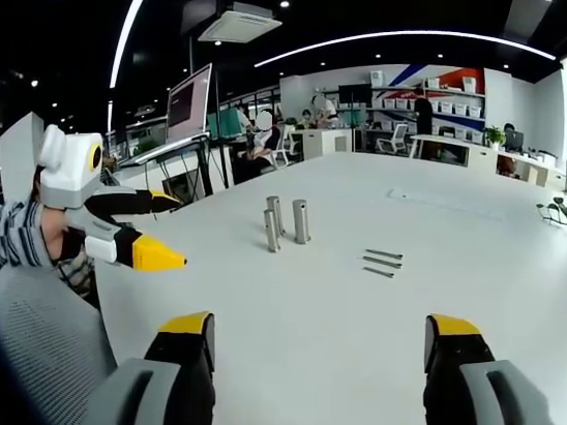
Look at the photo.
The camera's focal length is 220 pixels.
The camera is separated from the spot at pixel [259, 210] by 46.9 centimeters.
The spot at pixel [470, 266] has a depth from the camera of 20.8 centimeters.
The spot at pixel [446, 69] is at a depth of 320.6 centimeters.
